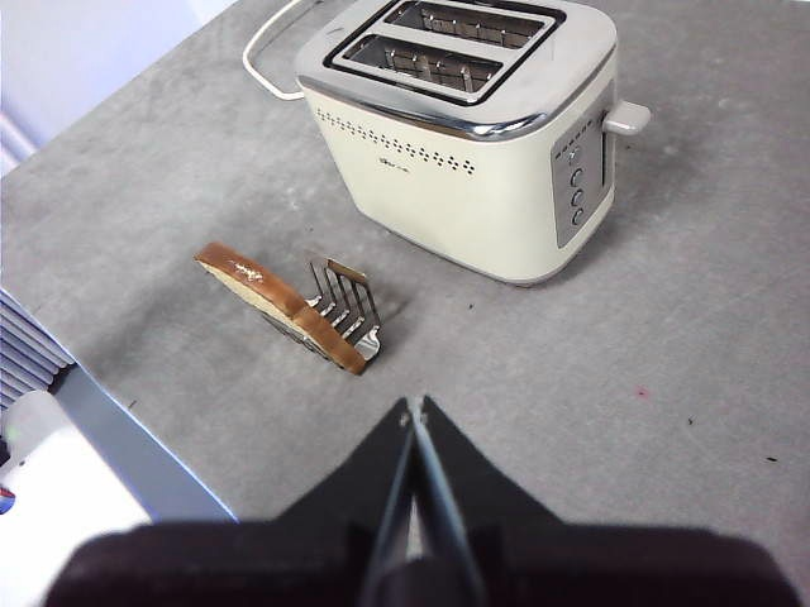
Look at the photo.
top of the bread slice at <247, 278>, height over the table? about 14.8 cm
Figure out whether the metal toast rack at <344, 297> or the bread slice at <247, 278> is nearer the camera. the bread slice
